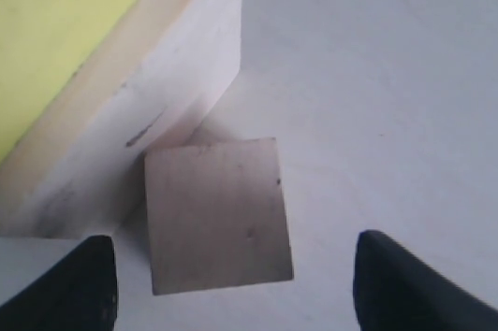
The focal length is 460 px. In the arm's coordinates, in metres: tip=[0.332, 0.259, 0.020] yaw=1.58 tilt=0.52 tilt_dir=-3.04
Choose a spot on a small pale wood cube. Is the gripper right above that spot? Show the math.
Small pale wood cube: at (217, 223)
Where the gripper would land: (236, 267)
Error right in the picture ≈ -0.006 m
Error up in the picture ≈ 0.011 m
Picture right, in the arm's axes = (cos(yaw), sin(yaw)) = (cos(1.58), sin(1.58)) = (-0.009, 1.000)
Picture up, in the arm's axes = (-sin(yaw), cos(yaw)) = (-1.000, -0.009)
Move = error right × picture right + error up × picture up = -0.006 × (-0.009, 1.000) + 0.011 × (-1.000, -0.009) = (-0.011, -0.006) m
Target = tip + move = (0.332, 0.259) + (-0.011, -0.006) = (0.321, 0.253) m
Length of the move = √((-0.011)² + (-0.006)²) = 0.013 m
Lined up (within 0.02 m)? 0.013 < 0.02, so yes
